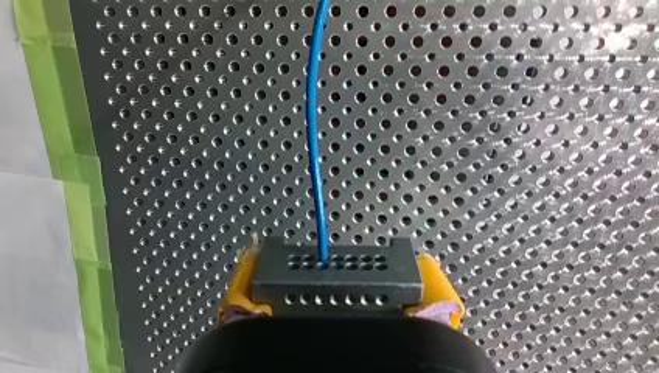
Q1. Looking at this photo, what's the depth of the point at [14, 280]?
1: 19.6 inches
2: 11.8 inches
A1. 1

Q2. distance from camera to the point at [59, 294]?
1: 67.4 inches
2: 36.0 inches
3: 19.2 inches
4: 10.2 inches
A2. 3

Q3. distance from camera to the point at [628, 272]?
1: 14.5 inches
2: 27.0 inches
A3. 1

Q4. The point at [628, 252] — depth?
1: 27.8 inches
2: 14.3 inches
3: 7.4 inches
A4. 2

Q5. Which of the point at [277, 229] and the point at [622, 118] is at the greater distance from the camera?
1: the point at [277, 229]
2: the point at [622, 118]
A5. 1

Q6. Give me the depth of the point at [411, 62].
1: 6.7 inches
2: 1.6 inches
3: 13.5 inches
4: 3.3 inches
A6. 3

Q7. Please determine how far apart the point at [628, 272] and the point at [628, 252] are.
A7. 0.7 inches

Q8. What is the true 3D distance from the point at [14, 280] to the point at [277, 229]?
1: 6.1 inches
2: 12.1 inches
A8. 2

